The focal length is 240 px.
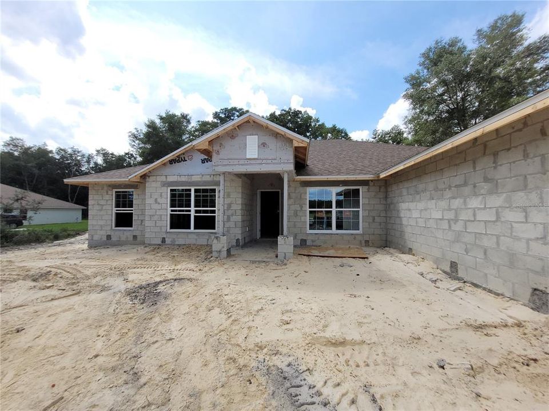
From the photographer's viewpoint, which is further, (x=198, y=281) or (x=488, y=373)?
(x=198, y=281)

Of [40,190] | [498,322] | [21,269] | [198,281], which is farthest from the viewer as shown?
[40,190]

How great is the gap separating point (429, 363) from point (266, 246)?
754 centimetres

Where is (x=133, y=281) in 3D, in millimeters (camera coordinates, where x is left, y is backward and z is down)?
(3412, -5844, 1834)

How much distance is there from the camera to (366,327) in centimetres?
349

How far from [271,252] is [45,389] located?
21.1 ft

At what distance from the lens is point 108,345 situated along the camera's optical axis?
132 inches

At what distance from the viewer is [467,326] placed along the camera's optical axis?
345cm

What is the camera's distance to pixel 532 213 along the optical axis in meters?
3.74

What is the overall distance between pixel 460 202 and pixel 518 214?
139 centimetres

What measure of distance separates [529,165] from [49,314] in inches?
333

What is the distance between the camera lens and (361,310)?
4.04 metres

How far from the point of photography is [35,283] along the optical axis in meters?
5.91

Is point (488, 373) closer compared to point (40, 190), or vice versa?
point (488, 373)

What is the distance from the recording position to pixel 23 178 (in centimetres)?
4088

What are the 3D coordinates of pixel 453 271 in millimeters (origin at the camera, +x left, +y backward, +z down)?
(-4075, -5488, 1501)

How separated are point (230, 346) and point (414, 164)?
21.5 ft

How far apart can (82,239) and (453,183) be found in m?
17.7

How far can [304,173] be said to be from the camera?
31.9 ft

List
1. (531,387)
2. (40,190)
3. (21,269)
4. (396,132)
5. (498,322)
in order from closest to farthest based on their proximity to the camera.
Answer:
(531,387) → (498,322) → (21,269) → (396,132) → (40,190)

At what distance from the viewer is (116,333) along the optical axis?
11.9 ft

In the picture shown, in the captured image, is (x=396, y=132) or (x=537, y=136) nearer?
(x=537, y=136)

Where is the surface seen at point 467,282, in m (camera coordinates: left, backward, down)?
(-4.01, -5.02, 1.61)
